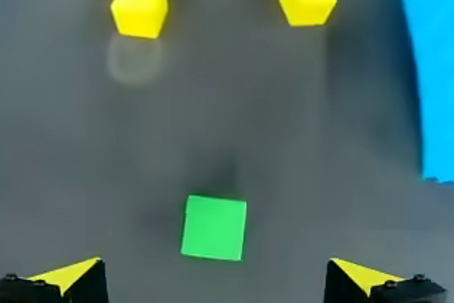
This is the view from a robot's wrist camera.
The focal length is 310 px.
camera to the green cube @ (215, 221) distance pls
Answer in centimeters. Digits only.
14.3
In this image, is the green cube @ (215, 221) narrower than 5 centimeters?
yes
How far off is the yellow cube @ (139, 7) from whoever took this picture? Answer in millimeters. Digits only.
170
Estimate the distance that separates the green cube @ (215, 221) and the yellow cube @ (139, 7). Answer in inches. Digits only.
5.4
